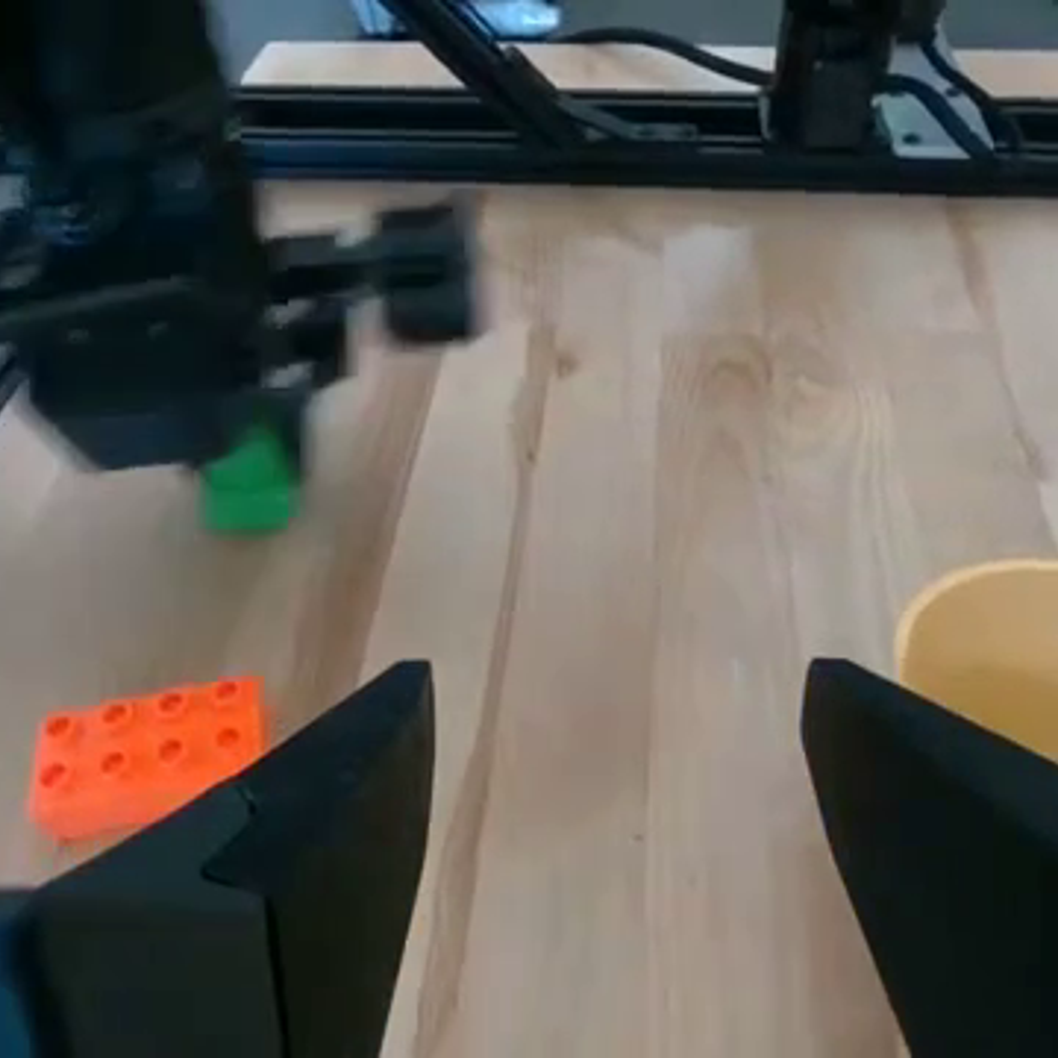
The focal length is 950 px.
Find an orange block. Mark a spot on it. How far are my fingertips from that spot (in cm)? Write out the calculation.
Where the fingertips would meet: pixel (619, 696), depth: about 10.9 cm
Orange block: pixel (133, 753), depth: about 26.0 cm
Forward = object depth - fingertip depth = 26.0 - 10.9 = 15.1 cm
Right of the fingertips: about -11.9 cm
Down from the fingertips: about 4.2 cm
Distance = sqrt(forward^2 + right^2 + down^2) = sqrt(15.1^2 + (-11.9)^2 + 4.2^2) = 19.7 cm
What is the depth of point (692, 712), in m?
0.28
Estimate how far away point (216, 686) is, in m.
0.27
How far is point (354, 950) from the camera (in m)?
0.07
